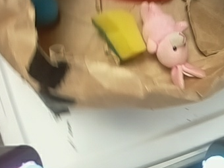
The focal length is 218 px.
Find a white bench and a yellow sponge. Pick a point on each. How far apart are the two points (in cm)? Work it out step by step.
White bench: at (133, 130), depth ≈ 26.1 cm
Yellow sponge: at (119, 36), depth ≈ 23.9 cm
Difference in the image plane ≈ 11.0 cm
Depth difference = 26.1 - 23.9 = 2.2 cm
Total distance = √(difference in the image plane² + depth difference²) = √(11.0² + 2.2²) = 11.2 cm
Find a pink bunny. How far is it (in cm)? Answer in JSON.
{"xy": [165, 41], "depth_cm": 23.8}
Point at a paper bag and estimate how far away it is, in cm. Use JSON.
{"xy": [5, 8], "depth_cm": 17.3}
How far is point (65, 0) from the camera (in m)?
0.27
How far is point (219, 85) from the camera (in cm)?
14.6
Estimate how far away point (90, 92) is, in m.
0.15
